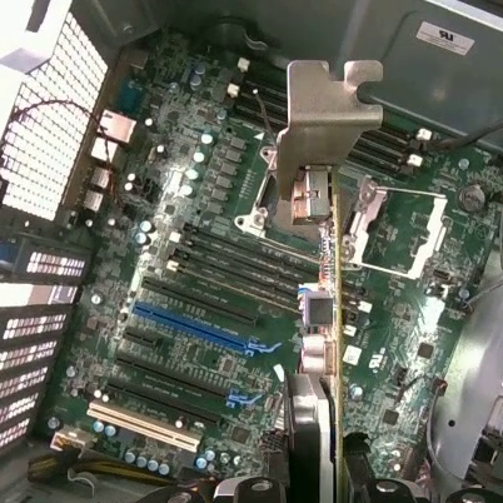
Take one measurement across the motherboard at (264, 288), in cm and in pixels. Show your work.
Physical size ≈ 29.7 cm
Opposite edges: (83, 229), (452, 350)
Apparent size = √((452 − 83)² + (350 − 229)²) = 388 px
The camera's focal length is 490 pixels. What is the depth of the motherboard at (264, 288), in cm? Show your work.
Depth = focal length × physical size ÷ apparent size = 490 × 29.7 ÷ 388 = 37.5 cm
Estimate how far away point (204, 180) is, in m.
0.372
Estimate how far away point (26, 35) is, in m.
0.236
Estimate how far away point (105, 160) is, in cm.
34.4
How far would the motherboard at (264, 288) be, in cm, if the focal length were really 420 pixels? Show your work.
Depth = focal length × physical size ÷ apparent size = 420 × 29.7 ÷ 388 = 32.1 cm
